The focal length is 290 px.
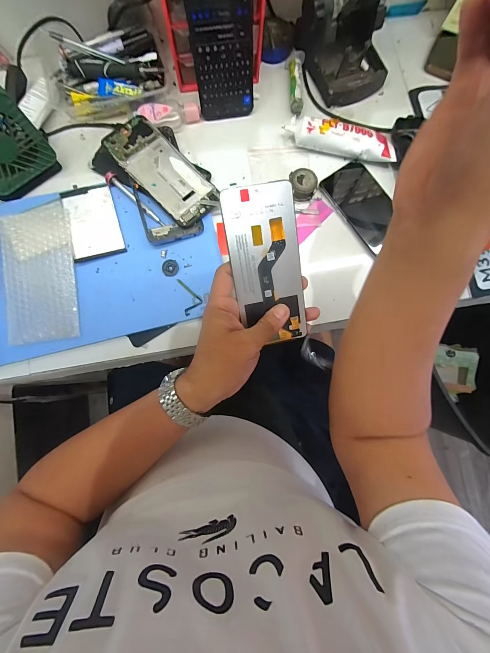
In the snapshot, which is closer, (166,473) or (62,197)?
(166,473)

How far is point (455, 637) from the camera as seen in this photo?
0.537 feet

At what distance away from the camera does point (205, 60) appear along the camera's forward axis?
0.369 meters

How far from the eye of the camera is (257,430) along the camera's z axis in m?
0.409

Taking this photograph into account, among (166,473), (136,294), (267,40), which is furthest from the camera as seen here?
(267,40)

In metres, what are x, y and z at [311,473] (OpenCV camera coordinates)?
(0.095, 0.208, 0.405)

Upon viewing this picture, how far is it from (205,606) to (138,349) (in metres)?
0.269

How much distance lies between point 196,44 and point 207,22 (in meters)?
0.024

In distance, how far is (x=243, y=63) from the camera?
37.9 centimetres

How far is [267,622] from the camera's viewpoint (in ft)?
0.576

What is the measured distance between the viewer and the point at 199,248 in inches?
15.38

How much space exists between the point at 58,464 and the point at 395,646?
0.322m

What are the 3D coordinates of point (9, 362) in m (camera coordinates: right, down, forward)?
(-0.298, 0.046, 0.363)

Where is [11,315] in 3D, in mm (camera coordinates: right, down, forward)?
(-294, -14, 361)

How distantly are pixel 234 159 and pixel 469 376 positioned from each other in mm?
936

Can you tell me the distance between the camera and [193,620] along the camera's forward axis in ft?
0.579

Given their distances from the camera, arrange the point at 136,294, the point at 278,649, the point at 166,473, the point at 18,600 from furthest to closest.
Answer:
the point at 136,294 → the point at 166,473 → the point at 18,600 → the point at 278,649

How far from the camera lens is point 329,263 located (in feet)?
1.295

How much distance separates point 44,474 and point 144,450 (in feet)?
0.341

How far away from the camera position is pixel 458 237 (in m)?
0.167

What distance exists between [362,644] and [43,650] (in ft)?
0.603

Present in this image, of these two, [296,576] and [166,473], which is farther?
[166,473]

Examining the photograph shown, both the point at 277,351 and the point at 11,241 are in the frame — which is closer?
the point at 11,241
